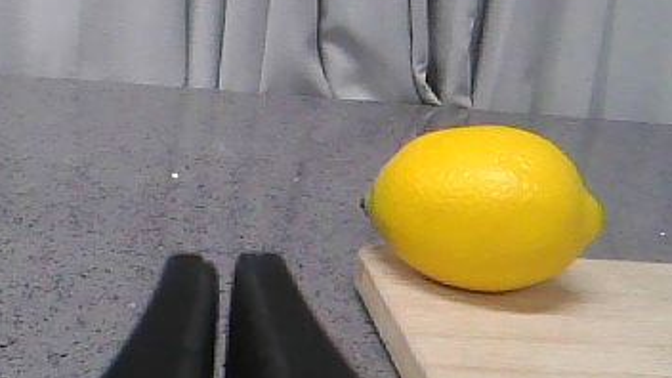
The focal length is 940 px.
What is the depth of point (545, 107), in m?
0.78
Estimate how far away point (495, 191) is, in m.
0.36
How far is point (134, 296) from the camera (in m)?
0.39
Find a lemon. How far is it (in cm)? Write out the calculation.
Location: (487, 209)
Opposite edges: (421, 271), (550, 142)
Span in the image = √((550 - 421)² + (271 - 142)²) = 182 px
True span ≈ 7.3 cm
Distance = focal length · true span / span in the image = 940 · 7.3 / 182 = 37.7 cm
